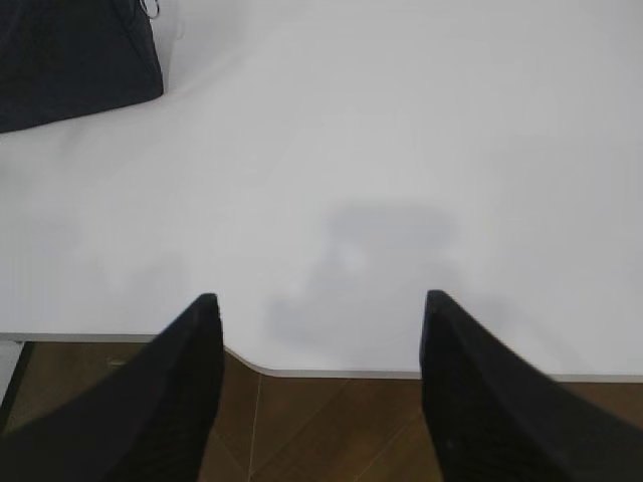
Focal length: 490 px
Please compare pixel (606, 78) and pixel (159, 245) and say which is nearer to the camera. Pixel (159, 245).
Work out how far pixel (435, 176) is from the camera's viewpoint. Approx. 43.2 centimetres.
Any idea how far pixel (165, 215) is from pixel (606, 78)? Approx. 44.1 centimetres.
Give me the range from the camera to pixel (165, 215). Approx. 42.2 centimetres.
